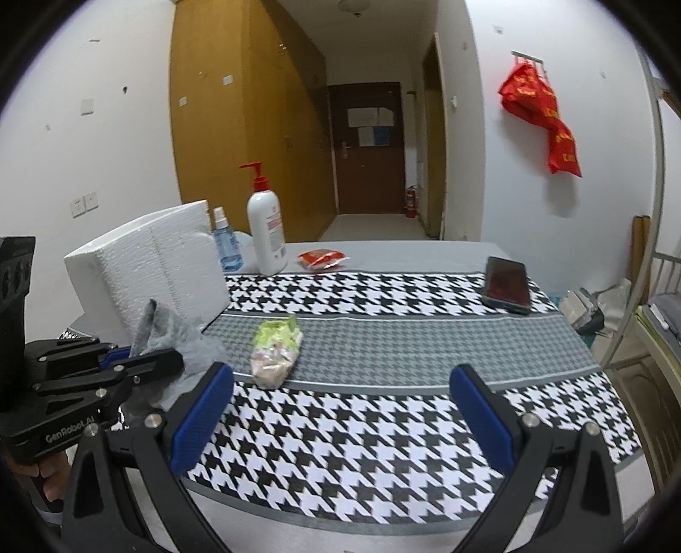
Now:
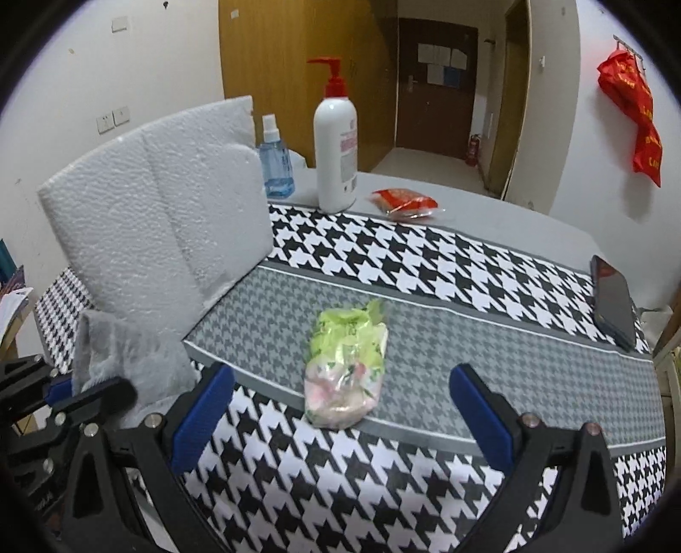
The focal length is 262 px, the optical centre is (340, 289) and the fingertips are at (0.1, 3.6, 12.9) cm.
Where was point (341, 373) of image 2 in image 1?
[269, 349]
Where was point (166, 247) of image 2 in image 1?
[165, 296]
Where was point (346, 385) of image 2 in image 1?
[272, 354]
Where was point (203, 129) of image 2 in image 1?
[181, 225]
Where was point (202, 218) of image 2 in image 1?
[184, 279]
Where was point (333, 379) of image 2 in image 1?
[265, 353]
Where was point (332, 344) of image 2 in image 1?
[264, 338]
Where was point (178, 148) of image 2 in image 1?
[169, 236]
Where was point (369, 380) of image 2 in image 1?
[285, 351]
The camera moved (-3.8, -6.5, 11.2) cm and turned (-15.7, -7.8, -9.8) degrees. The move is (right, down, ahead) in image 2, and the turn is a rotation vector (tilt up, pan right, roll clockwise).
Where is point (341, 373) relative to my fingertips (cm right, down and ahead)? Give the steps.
Same point in image 1: (269, 349)
Lens distortion: small
Without the rotation = (269, 349) rotated by (15.7, 7.8, 9.8) degrees = (304, 266)
Parallax in y = 266 - 373 = -107 px
Pixels from centre = 266 - 289 = -23 px
Depth = (focal length * move down - pixels from centre * move ahead) / parallax = (262 * (-6.5) - (-23) * 11.2) / (-107) = (-1703 - (-257.6)) / (-107) = -1445.4 / (-107) = 13.5 cm
Right of the camera ~ 0.0 cm
Down from the camera ~ 4.5 cm
Offset = (right, down, depth) - fingertips = (0.0, 4.5, 13.5) - (0.1, 3.6, 12.9) = (-0.1, 0.9, 0.6) cm
Between the fingers? yes
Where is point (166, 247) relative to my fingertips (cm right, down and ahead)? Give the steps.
Same point in image 1: (165, 296)
Lens distortion: too large to triangulate
Estimated depth ~ 14.8 cm
Right of the camera ~ -11.9 cm
Down from the camera ~ -2.9 cm
Offset = (right, down, depth) - fingertips = (-11.9, -2.9, 14.8) - (0.1, 3.6, 12.9) = (-12.0, -6.5, 1.9) cm
Between the fingers? no
